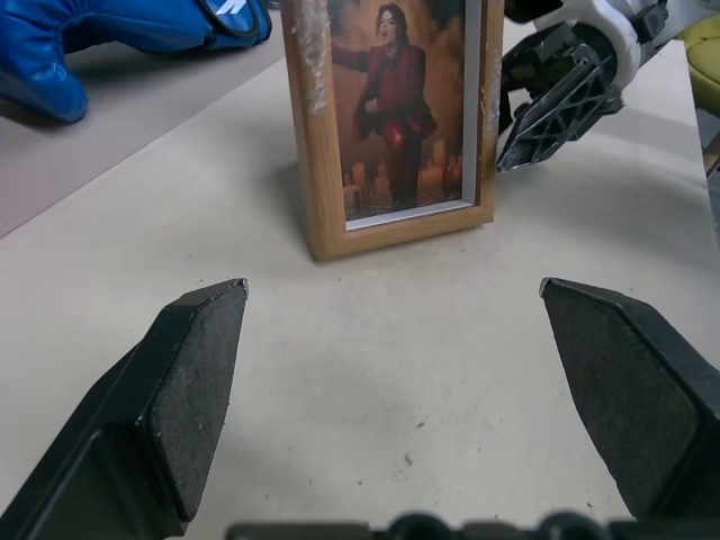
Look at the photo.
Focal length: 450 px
Give me the depth of the surface at 293,492. Answer in mm.
159
Which of the two, the surface at 174,487 or the surface at 548,82, is further from the camera?
surface at 548,82
If I drew a straight line from the surface at 293,492 to the surface at 413,379, how long would it be? Answer in mm.
67
